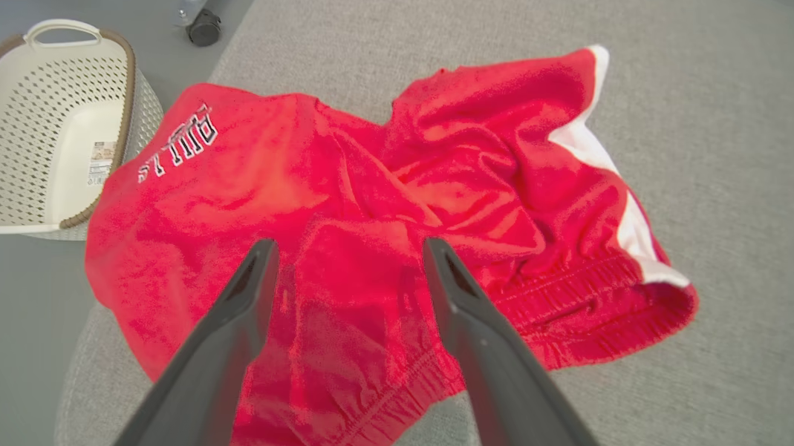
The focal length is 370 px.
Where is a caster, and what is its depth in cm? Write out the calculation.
Location: (203, 27)
Opposite edges: (193, 43), (218, 16)
Apparent size = √((218 - 193)² + (43 - 16)²) = 37 px
Actual size ≈ 6.9 cm
Distance = focal length · actual size / apparent size = 370 · 6.9 / 37 = 69.0 cm
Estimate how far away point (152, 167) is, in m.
0.21
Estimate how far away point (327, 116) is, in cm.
18.4
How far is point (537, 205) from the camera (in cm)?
16.8
